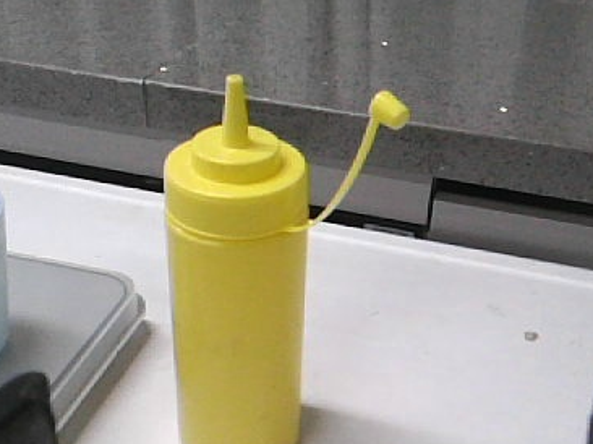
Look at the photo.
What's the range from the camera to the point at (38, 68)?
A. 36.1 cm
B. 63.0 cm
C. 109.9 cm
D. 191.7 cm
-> B
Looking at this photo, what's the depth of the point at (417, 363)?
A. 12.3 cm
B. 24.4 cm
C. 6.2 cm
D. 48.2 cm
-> D
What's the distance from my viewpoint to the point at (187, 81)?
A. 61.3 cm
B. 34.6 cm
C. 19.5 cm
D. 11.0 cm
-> A
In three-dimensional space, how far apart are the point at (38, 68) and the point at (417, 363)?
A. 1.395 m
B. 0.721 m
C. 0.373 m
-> C
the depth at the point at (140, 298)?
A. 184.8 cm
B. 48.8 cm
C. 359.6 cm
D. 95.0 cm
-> B
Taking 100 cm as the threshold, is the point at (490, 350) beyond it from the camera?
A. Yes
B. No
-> B
